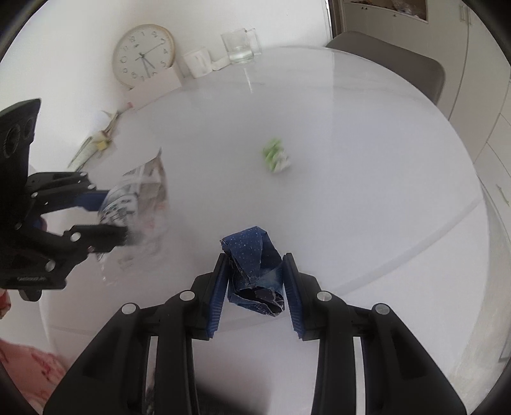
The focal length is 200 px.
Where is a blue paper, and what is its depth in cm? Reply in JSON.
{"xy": [256, 282], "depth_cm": 9.7}
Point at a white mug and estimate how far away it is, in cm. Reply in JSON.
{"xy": [197, 59], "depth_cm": 47.5}
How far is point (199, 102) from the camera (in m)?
0.421
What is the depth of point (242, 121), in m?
0.330
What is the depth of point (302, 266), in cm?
18.9
